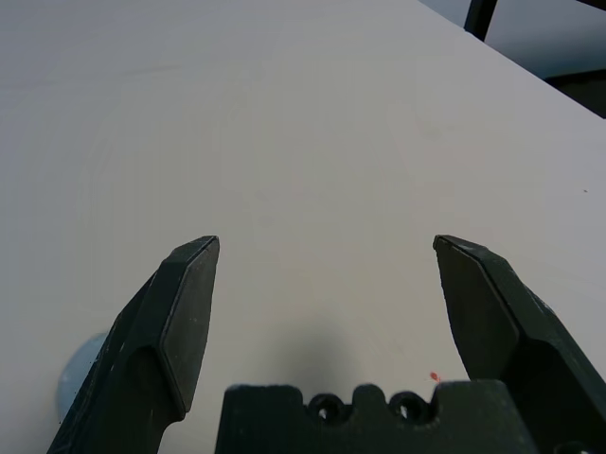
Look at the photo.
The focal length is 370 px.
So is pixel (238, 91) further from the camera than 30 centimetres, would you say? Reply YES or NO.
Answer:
YES
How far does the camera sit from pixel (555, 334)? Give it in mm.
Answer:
around 75 millimetres
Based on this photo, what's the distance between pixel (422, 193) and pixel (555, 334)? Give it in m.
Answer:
around 0.177 metres
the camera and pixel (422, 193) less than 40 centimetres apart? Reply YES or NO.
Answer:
YES
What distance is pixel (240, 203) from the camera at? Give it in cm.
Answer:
around 24.3 centimetres
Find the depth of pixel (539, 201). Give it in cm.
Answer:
around 23.6 centimetres
